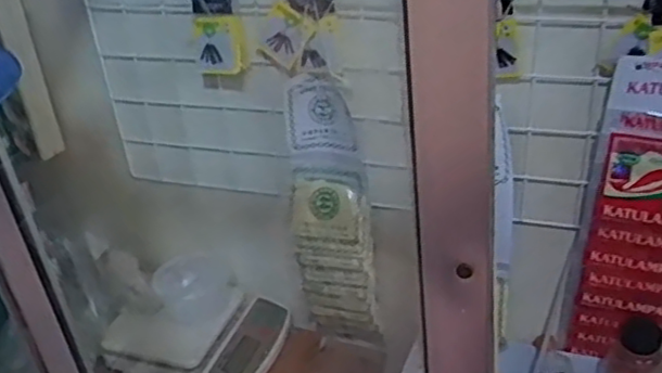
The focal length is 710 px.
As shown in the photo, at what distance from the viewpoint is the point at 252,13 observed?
2.474ft

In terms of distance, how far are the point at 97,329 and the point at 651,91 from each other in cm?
65.1

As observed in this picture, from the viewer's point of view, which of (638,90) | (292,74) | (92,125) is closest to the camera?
(638,90)

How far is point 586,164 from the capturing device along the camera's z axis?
0.729 metres

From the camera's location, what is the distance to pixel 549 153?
0.736 meters

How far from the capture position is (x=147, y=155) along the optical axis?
904mm

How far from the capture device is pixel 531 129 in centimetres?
72.9

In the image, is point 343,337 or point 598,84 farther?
point 343,337

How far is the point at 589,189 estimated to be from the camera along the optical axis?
729 millimetres

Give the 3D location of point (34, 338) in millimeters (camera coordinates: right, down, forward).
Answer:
(-192, 98, 459)

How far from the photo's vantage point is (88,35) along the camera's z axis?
0.838 m

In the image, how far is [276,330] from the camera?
94.7 cm

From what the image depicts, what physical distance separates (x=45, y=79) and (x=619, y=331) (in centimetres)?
73.9

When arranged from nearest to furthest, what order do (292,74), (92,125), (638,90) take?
1. (638,90)
2. (292,74)
3. (92,125)

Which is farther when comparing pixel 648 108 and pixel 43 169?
pixel 43 169

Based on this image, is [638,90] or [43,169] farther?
[43,169]

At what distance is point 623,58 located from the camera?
0.637m

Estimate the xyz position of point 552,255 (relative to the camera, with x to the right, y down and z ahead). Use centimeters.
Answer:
(24.7, 7.7, 79.3)

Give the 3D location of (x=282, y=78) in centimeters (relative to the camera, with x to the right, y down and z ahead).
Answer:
(-5.2, -11.7, 77.2)

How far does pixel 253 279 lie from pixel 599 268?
0.439 meters

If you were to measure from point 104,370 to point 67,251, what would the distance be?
162 mm

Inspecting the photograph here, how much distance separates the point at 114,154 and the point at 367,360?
0.422 meters

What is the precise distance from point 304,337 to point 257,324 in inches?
2.65
